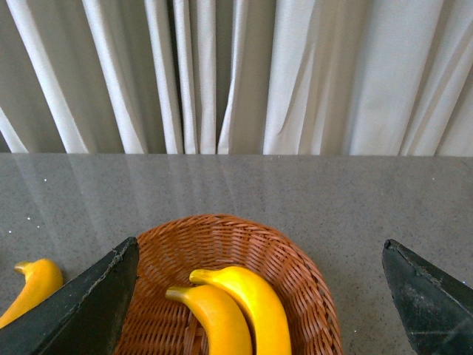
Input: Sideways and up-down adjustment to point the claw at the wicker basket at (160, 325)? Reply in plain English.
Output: Centering the claw on the wicker basket at (160, 325) means moving it 8.8 cm left and 21.5 cm down.
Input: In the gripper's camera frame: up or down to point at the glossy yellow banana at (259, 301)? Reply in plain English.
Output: To face the glossy yellow banana at (259, 301) head-on, the arm should shift in its camera frame down.
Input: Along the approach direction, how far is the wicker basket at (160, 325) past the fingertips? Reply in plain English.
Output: Along where the gripper points, the separation between its tips and the wicker basket at (160, 325) is 11.3 cm.
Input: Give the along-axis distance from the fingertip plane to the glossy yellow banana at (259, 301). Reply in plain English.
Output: The approach-axis offset between the TCP and the glossy yellow banana at (259, 301) is 11.1 cm.
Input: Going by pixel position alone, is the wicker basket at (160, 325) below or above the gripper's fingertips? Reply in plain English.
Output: The wicker basket at (160, 325) appears below the gripper's fingertips in the image.
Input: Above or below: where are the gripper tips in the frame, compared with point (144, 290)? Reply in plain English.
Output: The gripper tips appear above point (144, 290) in the frame.
